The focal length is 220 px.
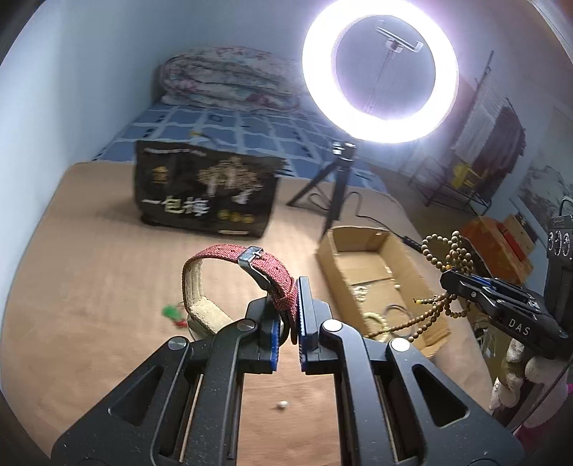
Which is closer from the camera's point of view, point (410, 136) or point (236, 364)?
point (236, 364)

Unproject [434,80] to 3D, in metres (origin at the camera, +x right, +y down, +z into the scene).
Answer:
(0.245, -0.242, 0.245)

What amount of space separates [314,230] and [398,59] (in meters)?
0.365

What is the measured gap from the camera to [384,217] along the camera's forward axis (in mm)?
595

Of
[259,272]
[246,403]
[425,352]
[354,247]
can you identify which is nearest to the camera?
[259,272]

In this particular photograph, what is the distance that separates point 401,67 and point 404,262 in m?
0.356

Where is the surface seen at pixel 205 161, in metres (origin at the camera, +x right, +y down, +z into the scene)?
(-0.119, -0.094, 0.294)

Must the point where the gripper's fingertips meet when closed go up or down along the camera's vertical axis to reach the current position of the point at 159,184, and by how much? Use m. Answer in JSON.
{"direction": "up", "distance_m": 0.100}

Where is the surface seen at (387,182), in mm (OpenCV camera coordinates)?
(845, -372, 1715)

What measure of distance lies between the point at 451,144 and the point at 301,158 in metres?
1.609

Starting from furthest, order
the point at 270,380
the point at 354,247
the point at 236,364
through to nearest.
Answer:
the point at 354,247 > the point at 270,380 > the point at 236,364

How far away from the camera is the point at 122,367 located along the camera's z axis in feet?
0.545

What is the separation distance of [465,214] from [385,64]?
8.943 feet

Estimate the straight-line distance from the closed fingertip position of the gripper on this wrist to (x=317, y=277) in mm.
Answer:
248

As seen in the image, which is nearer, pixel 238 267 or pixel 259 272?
pixel 259 272

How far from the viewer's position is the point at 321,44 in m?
0.226

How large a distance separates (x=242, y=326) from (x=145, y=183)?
31.0 cm

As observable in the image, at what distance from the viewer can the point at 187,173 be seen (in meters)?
0.300

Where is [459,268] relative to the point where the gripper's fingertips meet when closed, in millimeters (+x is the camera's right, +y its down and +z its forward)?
(163, 5, 29)

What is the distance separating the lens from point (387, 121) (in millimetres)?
309

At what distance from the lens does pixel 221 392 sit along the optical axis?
4.6 cm

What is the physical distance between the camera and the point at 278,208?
47.4 centimetres

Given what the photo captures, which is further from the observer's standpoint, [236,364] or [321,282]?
[321,282]

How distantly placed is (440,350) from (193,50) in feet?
4.252

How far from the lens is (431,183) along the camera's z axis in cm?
191.7

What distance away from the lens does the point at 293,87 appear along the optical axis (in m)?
0.899

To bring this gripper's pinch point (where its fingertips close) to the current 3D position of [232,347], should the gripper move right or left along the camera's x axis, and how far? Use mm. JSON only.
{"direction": "left", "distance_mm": 18}
